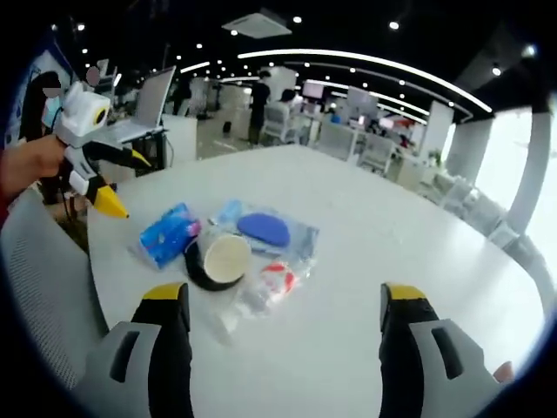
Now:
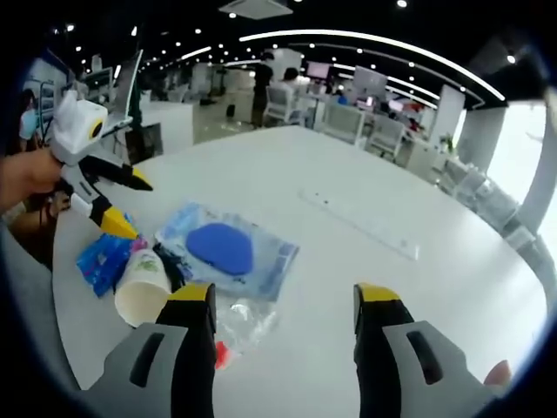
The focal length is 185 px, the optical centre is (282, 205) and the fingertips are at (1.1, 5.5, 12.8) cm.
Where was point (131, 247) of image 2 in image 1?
[191, 228]
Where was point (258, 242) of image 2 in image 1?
[290, 225]
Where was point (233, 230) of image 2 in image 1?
[271, 217]
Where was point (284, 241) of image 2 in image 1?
[308, 225]
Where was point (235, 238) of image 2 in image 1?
[274, 222]
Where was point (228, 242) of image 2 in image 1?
[269, 225]
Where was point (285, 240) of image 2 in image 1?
[308, 225]
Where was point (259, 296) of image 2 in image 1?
[298, 256]
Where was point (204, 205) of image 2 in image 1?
[245, 201]
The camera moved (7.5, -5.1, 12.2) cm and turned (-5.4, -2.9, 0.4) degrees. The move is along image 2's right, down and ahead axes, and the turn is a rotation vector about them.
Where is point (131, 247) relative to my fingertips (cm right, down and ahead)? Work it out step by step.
Same point in image 1: (191, 228)
Lens distortion: too large to triangulate
Depth: about 21.3 cm
Right of the camera: about -23.6 cm
Down from the camera: about 6.6 cm
Offset = (right, down, depth) - fingertips = (-23.6, 6.6, 21.3) - (1.1, 5.5, 12.8) = (-24.7, 1.1, 8.5) cm
Between the fingers? no
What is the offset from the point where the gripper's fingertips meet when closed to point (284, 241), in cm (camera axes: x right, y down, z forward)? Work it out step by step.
Same point in image 1: (308, 225)
Lens distortion: small
With the camera's turn undone = (308, 225) rotated by (5.4, 2.9, -0.4) degrees = (318, 207)
Disparity in x = 318 - 284 = 34 px
Pixels from centre = 318 - 282 = 36 px
Depth = (focal length * move right - pixels from centre * move ahead) / disparity = (185 * 7.5 - 36 * 12.2) / 34 = (1387.5 - 439.2) / 34 = 948.3 / 34 = 27.9 cm
Right of the camera = (x - centre x) * depth / focal length = (284 - 282) * 27.9 / 185 = 0.3 cm
Down from the camera = (y - centre y) * depth / focal length = (241 - 205) * 27.9 / 185 = 5.4 cm
Offset = (right, down, depth) - fingertips = (0.3, 5.4, 27.9) - (1.1, 5.5, 12.8) = (-0.8, -0.1, 15.1) cm
Between the fingers? no
